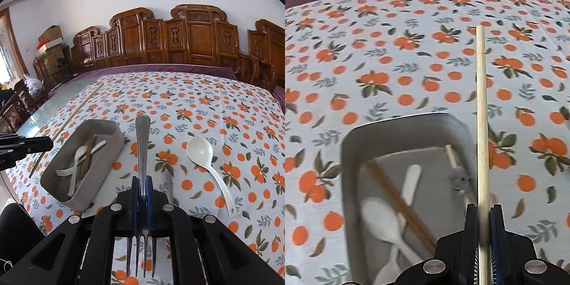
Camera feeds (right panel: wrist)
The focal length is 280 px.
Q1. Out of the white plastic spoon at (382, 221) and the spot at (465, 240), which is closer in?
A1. the spot at (465, 240)

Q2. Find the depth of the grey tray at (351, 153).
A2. 27.1 cm

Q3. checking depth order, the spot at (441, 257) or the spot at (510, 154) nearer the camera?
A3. the spot at (441, 257)

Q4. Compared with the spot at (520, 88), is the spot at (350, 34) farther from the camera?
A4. yes

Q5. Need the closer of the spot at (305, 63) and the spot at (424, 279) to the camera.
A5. the spot at (424, 279)

